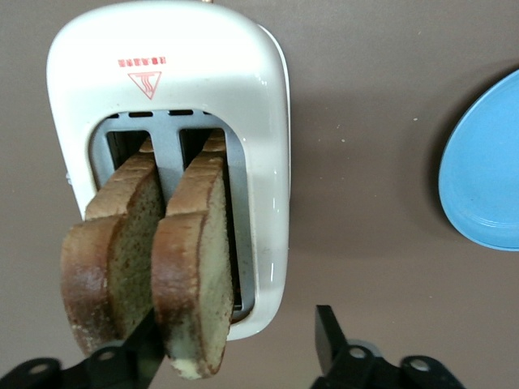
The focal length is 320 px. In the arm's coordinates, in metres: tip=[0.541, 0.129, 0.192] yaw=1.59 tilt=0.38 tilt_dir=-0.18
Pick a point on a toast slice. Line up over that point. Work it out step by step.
Toast slice: at (191, 283)
Where the gripper would land: (250, 266)
Offset right in the picture ≈ -0.014 m
Offset up in the picture ≈ 0.044 m, ignoring height (the point only appears below the landing spot because of the viewpoint)
Picture right, in the arm's axes = (cos(yaw), sin(yaw)) = (cos(1.59), sin(1.59)) = (-0.019, 1.000)
Picture up, in the arm's axes = (-sin(yaw), cos(yaw)) = (-1.000, -0.019)
Move = offset right × picture right + offset up × picture up = -0.014 × (-0.019, 1.000) + 0.044 × (-1.000, -0.019) = (-0.044, -0.015) m
New position = tip + move = (0.541, 0.129) + (-0.044, -0.015) = (0.497, 0.114) m
Length of the move = √((-0.044)² + (-0.015)²) = 0.046 m
Lined up already (within 0.02 m)? 0.046 ≥ 0.02, so no
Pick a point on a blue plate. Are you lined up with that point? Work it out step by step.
Blue plate: at (480, 161)
Where the gripper would land: (250, 266)
Offset right in the picture ≈ 0.221 m
Offset up in the picture ≈ 0.016 m
Picture right, in the arm's axes = (cos(yaw), sin(yaw)) = (cos(1.59), sin(1.59)) = (-0.019, 1.000)
Picture up, in the arm's axes = (-sin(yaw), cos(yaw)) = (-1.000, -0.019)
Move = offset right × picture right + offset up × picture up = 0.221 × (-0.019, 1.000) + 0.016 × (-1.000, -0.019) = (-0.020, 0.221) m
New position = tip + move = (0.541, 0.129) + (-0.020, 0.221) = (0.521, 0.350) m
Length of the move = √((-0.020)² + 0.221²) = 0.222 m
Lined up (within 0.02 m)? 0.222 ≥ 0.02, so no
